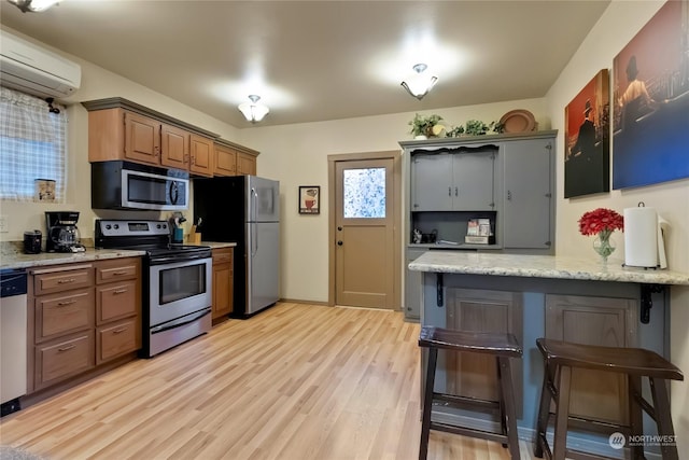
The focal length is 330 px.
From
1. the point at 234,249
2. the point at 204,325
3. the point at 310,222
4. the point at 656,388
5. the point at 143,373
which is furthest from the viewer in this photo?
the point at 310,222

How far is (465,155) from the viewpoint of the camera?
375cm

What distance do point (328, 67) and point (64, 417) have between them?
3194 millimetres

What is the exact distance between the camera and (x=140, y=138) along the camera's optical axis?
3.05 m

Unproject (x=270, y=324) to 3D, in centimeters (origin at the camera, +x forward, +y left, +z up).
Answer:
(375, 84, -108)

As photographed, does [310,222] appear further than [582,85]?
Yes

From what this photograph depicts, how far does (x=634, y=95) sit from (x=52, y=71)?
12.7 ft

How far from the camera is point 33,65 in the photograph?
7.86 ft

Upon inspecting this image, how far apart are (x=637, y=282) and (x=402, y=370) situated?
167 centimetres

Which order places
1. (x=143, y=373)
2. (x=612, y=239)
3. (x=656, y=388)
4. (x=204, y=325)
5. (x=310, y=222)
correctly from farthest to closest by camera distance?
(x=310, y=222) > (x=204, y=325) > (x=143, y=373) > (x=612, y=239) > (x=656, y=388)

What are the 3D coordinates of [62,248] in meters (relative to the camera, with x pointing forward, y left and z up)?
(2.57, 2.20, -0.14)

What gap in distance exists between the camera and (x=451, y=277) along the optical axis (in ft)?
6.15

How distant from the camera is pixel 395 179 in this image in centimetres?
432

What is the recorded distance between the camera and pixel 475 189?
12.2ft

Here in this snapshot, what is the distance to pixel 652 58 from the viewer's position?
5.14ft

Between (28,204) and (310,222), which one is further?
(310,222)

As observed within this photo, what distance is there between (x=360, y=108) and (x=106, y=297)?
10.8 feet

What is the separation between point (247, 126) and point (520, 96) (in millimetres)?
3675

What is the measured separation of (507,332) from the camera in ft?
5.85

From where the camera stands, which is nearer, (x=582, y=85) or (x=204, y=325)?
(x=582, y=85)

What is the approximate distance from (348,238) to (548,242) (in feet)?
7.72

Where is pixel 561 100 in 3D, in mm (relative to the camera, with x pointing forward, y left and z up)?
(3160, -2084, 1241)

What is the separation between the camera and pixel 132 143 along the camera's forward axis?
297 cm
